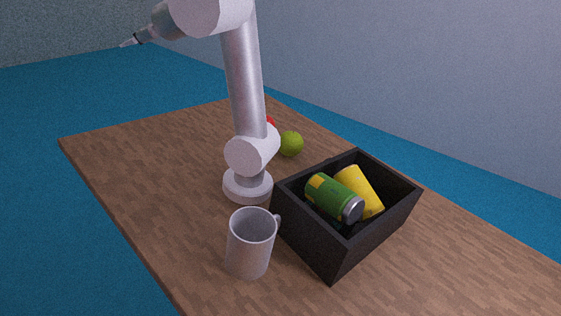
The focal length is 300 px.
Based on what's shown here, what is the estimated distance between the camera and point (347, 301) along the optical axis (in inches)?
22.23

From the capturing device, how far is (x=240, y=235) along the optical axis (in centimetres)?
60.4

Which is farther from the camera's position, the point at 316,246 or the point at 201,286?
the point at 316,246

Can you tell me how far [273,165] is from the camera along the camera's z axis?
2.857 feet

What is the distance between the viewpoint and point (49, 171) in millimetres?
1798

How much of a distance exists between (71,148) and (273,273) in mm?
616

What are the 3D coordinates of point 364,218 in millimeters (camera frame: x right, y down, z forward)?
(181, 130, 639)

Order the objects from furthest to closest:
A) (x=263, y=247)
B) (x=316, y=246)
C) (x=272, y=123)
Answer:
1. (x=272, y=123)
2. (x=316, y=246)
3. (x=263, y=247)

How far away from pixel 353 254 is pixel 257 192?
10.49 inches

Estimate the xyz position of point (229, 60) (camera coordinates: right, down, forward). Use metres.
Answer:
(-0.098, -0.186, 0.567)

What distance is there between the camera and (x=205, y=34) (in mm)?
463

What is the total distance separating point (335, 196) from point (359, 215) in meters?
0.066

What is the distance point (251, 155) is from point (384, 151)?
7.612 ft

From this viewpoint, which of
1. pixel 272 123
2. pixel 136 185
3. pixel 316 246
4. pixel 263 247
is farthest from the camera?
pixel 272 123

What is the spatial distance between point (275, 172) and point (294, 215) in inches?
10.32

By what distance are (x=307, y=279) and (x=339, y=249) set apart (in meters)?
0.110

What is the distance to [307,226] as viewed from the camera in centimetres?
57.8

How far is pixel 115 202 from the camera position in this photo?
655mm

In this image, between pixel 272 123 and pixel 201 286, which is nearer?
pixel 201 286

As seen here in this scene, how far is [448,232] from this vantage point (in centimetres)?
77.2

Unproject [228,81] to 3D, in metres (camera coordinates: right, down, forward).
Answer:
(-0.104, -0.153, 0.595)

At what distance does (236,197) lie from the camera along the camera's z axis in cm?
70.5

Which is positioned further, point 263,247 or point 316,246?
point 316,246
